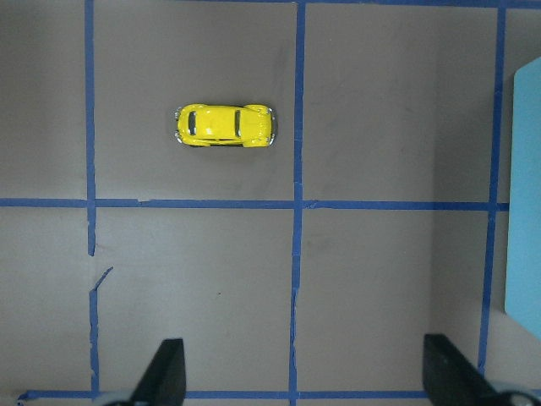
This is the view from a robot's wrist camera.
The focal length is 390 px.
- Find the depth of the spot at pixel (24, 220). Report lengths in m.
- About 0.468m.
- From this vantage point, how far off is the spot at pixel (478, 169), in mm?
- That's 473mm.
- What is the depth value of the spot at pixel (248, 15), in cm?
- The depth is 45.3cm.
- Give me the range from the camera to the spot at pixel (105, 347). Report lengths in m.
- Around 0.483m.
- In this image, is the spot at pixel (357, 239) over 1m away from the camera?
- No
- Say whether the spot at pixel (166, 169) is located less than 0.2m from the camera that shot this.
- No
